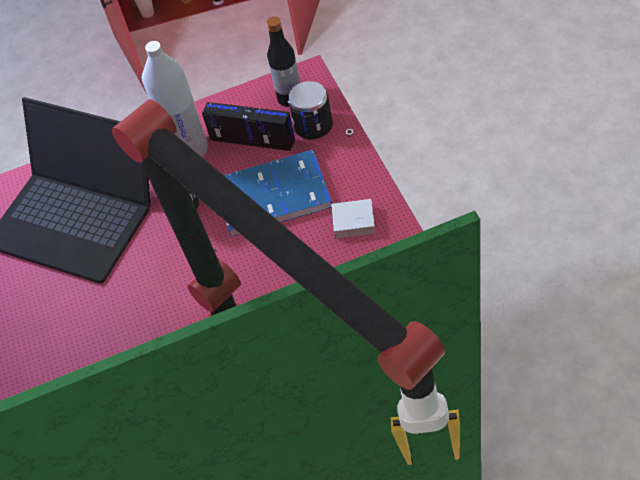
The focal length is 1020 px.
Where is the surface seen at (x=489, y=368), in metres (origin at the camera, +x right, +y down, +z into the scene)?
(0.477, 0.362, 2.883)

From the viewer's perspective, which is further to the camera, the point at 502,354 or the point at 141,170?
the point at 502,354

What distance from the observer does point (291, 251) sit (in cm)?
149.1

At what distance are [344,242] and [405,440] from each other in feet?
1.909

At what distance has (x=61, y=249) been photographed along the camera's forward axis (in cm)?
215.6

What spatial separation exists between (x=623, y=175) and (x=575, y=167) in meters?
0.149

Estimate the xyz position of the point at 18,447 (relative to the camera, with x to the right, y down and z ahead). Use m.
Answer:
(-0.496, 0.341, 1.685)

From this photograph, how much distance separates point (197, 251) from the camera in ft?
5.765

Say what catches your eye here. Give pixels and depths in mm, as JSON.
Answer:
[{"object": "jar", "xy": [310, 110], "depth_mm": 2187}]

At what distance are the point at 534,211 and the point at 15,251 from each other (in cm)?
166.0

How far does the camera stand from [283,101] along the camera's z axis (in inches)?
91.34

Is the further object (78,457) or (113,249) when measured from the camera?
(113,249)

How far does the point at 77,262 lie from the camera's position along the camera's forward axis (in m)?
2.130

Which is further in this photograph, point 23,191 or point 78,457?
point 23,191

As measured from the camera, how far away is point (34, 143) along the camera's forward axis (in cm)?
224.3

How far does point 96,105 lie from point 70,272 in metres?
1.705

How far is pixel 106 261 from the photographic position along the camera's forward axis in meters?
2.122

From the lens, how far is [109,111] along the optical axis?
367.9 cm
